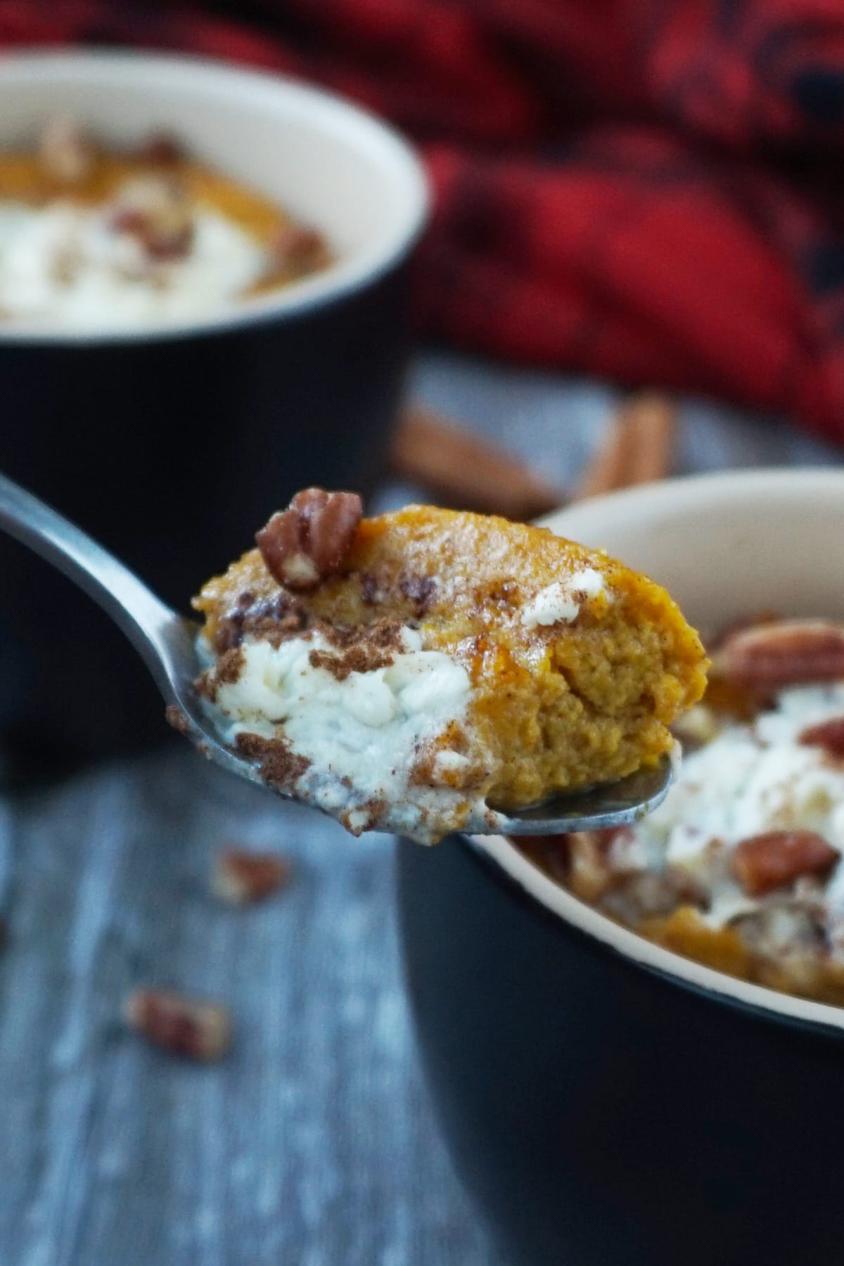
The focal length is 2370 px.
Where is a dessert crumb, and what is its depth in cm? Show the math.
Position in the image: (248, 875)
Edge pixels: (212, 879), (291, 871)
Span in the image = √((291 − 212)² + (879 − 871)²) = 79 px
Real span ≈ 1.2 cm
Distance from the camera = focal length × real span ÷ span in the image = 2370 × 1.2 ÷ 79 = 36.0 cm
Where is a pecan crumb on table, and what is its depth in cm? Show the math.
Position in the image: (180, 1023)
Edge pixels: (126, 1004), (229, 1041)
Span in the image = √((229 − 126)² + (1041 − 1004)²) = 109 px
Real span ≈ 1.5 cm
Distance from the camera = focal length × real span ÷ span in the image = 2370 × 1.5 ÷ 109 = 32.6 cm
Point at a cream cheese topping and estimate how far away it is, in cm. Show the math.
Position in the image: (359, 731)
Edge pixels: (240, 670), (489, 811)
Span in the image = √((489 − 240)² + (811 − 670)²) = 286 px
Real span ≈ 3.0 cm
Distance from the camera = focal length × real span ÷ span in the image = 2370 × 3.0 ÷ 286 = 24.9 cm
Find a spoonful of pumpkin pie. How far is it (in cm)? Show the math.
Position in the image: (444, 671)
Edge pixels: (205, 629), (695, 702)
Span in the image = √((695 − 205)² + (702 − 629)²) = 495 px
Real span ≈ 5.2 cm
Distance from the camera = focal length × real span ÷ span in the image = 2370 × 5.2 ÷ 495 = 24.9 cm
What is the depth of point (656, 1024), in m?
0.247
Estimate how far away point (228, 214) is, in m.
0.424
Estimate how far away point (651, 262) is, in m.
0.495
